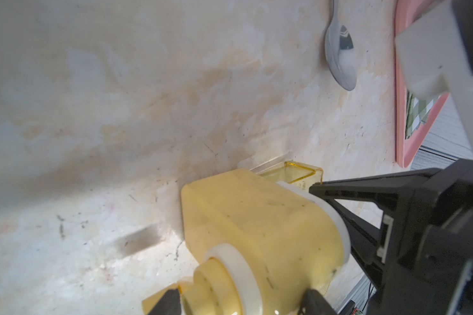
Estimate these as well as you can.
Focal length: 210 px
**TCP to the spoon @ (340, 55), side/vertical/depth components? Use cm. Round it.**
right 9 cm, up 9 cm, forward 14 cm

**Camera view: the sharpener @ (259, 234) left or right of the gripper?**
right

